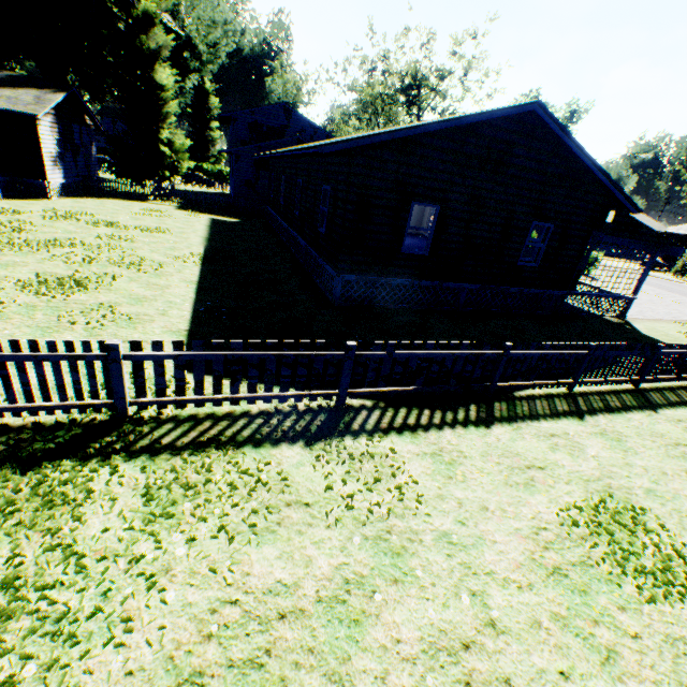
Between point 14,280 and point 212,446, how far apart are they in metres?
8.85

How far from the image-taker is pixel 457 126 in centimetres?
1015

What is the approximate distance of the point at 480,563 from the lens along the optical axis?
13.3 feet

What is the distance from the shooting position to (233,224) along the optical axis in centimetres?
2347

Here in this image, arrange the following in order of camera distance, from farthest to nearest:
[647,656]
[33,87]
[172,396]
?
[33,87], [172,396], [647,656]

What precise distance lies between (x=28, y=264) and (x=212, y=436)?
10.2 metres

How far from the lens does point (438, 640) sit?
328 centimetres

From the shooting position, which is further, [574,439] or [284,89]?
[284,89]

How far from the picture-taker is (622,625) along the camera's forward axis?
367 cm

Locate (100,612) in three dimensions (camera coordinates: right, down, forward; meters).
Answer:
(-2.17, 2.41, 3.07)

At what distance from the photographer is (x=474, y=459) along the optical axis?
568 centimetres

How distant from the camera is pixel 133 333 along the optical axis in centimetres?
774

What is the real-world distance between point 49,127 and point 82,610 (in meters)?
28.0

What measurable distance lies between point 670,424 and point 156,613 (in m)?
10.3

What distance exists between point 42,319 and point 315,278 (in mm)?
8664

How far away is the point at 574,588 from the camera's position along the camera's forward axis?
396cm

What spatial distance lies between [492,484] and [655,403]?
6.61 meters

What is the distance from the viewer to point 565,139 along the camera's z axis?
35.4ft

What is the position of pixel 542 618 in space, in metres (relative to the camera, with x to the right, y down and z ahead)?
(2.09, 2.89, 3.61)

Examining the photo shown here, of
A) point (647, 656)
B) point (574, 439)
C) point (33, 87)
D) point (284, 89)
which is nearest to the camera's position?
point (647, 656)

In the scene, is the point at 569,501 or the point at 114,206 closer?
the point at 569,501

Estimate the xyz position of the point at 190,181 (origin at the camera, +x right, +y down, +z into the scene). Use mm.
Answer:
(-21904, -23133, 49188)

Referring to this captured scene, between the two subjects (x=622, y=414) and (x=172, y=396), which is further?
(x=622, y=414)
